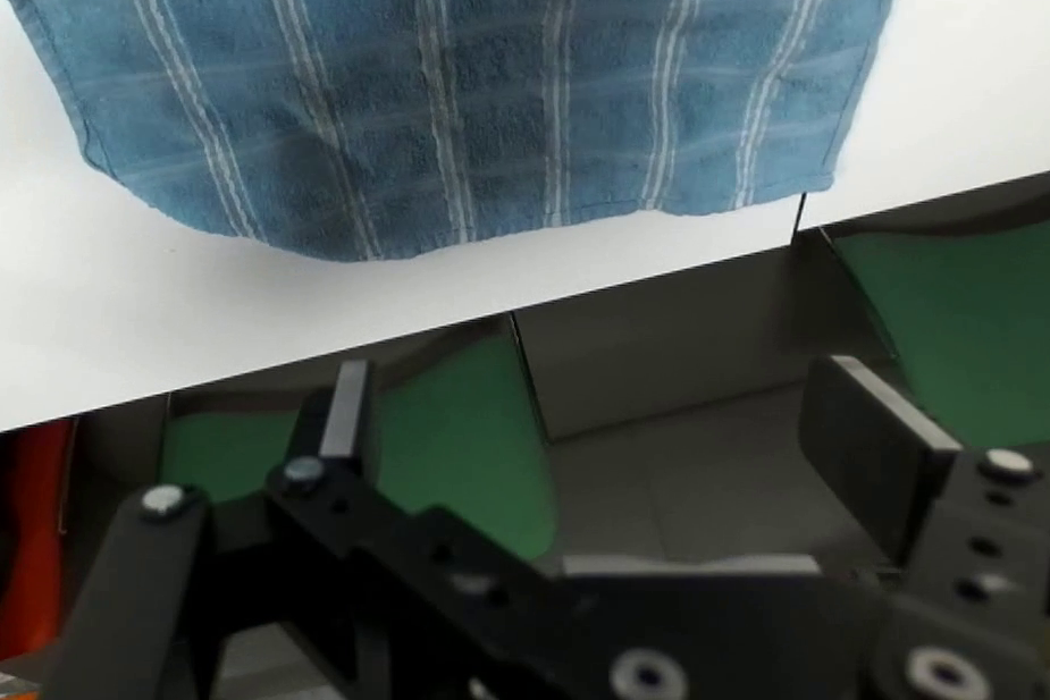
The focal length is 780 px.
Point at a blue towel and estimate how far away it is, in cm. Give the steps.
Pixel: (386, 72)
Endpoints: (49, 72), (866, 72)
Size in the image = 866 − 49 = 817 px
Real size ≈ 40.3 cm
Depth = focal length × real size / size in the image = 780 × 40.3 / 817 = 38.5 cm
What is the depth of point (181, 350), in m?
0.516
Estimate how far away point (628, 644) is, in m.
0.075
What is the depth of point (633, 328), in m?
1.156
